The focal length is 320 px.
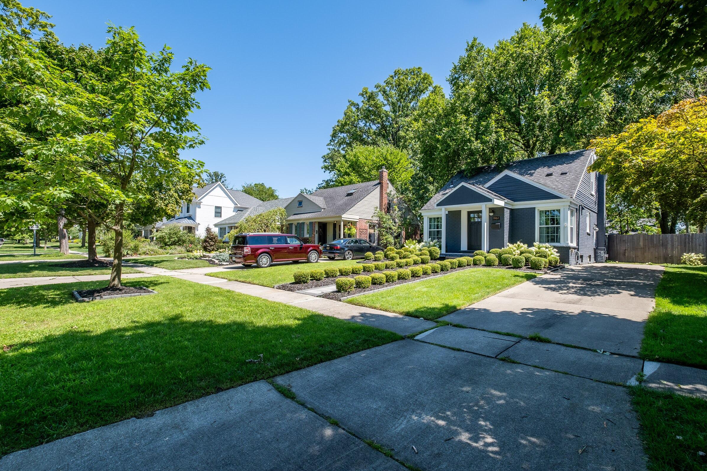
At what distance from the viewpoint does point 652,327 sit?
5.60 meters

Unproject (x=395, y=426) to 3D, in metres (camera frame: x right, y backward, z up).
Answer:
(0.38, -2.88, -1.70)

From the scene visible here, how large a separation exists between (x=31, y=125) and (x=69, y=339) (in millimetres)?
7206

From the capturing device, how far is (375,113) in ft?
147

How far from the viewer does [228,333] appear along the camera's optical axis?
539cm

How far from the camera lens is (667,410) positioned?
9.95 feet

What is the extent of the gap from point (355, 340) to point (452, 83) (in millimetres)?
27106

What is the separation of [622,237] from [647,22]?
21.7m

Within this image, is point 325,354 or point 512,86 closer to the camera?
point 325,354

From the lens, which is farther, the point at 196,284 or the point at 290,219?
the point at 290,219

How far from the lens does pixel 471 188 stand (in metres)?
17.9

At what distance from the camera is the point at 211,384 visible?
143 inches

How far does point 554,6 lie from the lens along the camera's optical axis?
4369 mm

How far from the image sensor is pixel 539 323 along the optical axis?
6186 mm

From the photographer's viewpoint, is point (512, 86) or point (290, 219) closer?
point (512, 86)

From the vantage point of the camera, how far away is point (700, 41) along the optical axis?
4338 mm

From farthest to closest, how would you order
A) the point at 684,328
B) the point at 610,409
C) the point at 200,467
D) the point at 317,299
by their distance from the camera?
the point at 317,299, the point at 684,328, the point at 610,409, the point at 200,467

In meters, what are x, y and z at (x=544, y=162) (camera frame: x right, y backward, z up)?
(11.59, -19.66, 4.45)

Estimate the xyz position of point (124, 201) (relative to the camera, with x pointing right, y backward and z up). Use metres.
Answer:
(-5.71, -8.14, 0.84)

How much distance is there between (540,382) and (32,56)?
40.6 ft

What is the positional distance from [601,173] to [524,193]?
5830mm

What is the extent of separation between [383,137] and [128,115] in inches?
1606

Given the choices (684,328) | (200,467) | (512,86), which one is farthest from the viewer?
(512,86)
